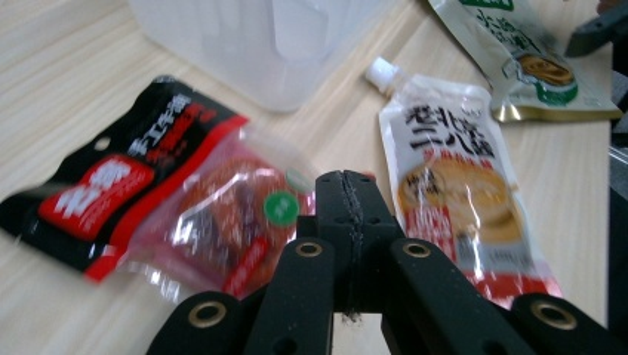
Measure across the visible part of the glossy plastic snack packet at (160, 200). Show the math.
Physical span ~ 9.4 cm
Edges: (122, 269), (216, 102)
Apparent span = sqrt((216 - 122)**2 + (269 - 102)**2) = 192 px
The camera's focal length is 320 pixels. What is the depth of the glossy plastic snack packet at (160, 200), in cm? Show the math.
Distance = focal length * physical span / apparent span = 320 * 9.4 / 192 = 15.7 cm
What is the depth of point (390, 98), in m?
0.23
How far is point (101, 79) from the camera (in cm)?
19.7
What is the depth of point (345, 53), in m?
0.23
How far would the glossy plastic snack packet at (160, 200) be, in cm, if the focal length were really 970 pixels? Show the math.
Distance = focal length * physical span / apparent span = 970 * 9.4 / 192 = 47.5 cm
